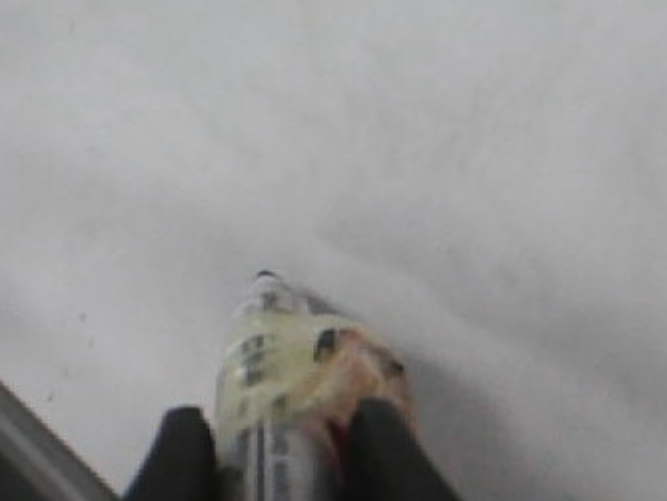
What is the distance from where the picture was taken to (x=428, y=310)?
212mm

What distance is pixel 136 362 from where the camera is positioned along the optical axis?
0.880ft

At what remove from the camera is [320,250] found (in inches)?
8.85

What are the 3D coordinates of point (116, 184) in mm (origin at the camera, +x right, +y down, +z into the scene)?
(-58, -18, 259)

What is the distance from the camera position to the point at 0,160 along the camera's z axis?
28.8 centimetres

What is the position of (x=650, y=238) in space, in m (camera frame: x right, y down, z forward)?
(0.057, -0.002, 0.181)

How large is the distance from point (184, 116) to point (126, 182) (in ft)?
0.093

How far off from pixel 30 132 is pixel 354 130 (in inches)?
4.39

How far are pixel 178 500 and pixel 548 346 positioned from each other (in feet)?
0.394

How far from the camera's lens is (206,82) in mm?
235

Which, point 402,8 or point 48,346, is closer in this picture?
point 402,8

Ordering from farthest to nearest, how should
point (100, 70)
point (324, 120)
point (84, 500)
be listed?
1. point (84, 500)
2. point (100, 70)
3. point (324, 120)

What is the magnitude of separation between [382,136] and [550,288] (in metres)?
0.048

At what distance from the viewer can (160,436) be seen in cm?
10.6

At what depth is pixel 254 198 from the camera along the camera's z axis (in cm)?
23.3

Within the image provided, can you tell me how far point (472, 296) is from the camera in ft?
0.672

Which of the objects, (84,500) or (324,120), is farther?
(84,500)

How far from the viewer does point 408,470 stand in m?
0.098

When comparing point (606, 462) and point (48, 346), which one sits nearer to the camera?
point (606, 462)

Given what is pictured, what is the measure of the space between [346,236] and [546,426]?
5.8 centimetres

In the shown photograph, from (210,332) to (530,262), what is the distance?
0.090 m

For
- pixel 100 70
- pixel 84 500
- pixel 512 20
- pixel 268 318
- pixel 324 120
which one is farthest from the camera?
pixel 84 500

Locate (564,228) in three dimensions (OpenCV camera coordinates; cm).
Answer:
(4.4, -0.4, 19.0)
